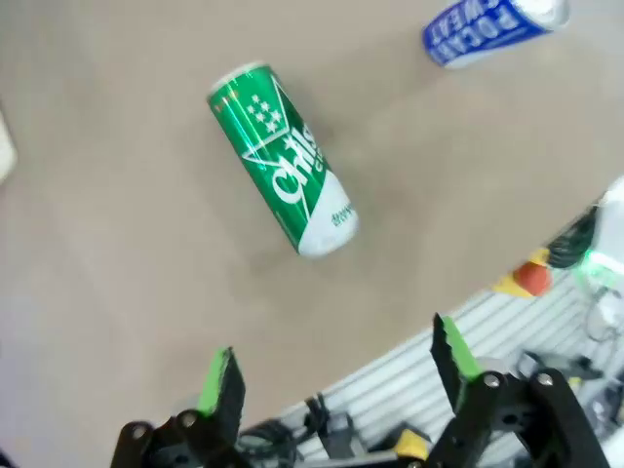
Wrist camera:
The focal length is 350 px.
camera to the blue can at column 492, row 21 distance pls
16.5 centimeters
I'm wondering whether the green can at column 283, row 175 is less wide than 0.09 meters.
yes
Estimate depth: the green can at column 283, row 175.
22.3 centimeters
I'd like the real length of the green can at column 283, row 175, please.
13.7 centimeters
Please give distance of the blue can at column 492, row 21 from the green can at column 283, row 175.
16.6 centimeters
